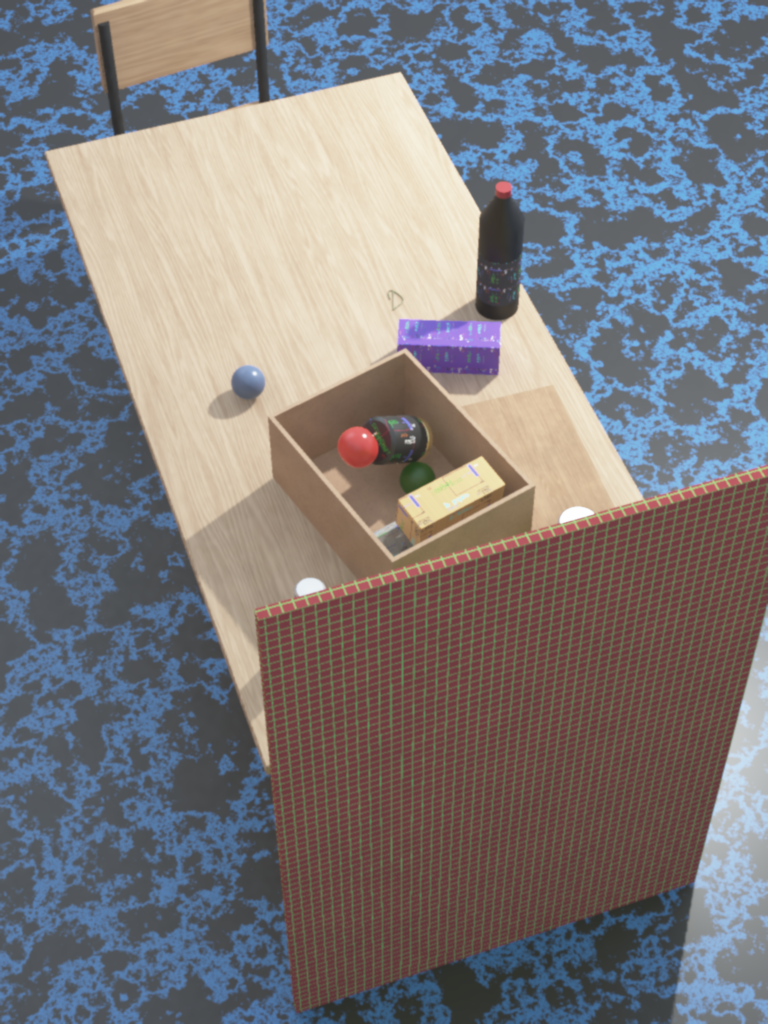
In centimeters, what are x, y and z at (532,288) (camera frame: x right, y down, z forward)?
(38.8, -58.4, 485.2)

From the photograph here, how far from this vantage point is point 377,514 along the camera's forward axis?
3.401m

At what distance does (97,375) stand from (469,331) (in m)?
1.386

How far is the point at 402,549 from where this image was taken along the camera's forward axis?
3267mm

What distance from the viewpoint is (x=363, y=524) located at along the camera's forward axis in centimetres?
317.2

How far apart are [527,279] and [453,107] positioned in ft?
2.400

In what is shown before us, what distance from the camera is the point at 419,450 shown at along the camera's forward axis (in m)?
3.378

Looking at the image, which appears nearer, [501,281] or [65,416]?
[501,281]

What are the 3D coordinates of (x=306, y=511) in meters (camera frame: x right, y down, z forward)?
(-0.141, -0.001, 3.384)

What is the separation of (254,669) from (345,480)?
446mm

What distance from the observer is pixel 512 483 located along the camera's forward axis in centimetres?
328.3

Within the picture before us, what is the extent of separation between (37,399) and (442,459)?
1.499 meters

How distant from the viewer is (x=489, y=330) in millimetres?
3597

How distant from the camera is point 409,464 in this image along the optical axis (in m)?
3.398

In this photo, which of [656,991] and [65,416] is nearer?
[656,991]

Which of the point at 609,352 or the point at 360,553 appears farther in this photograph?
the point at 609,352

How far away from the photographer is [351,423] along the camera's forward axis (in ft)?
11.418
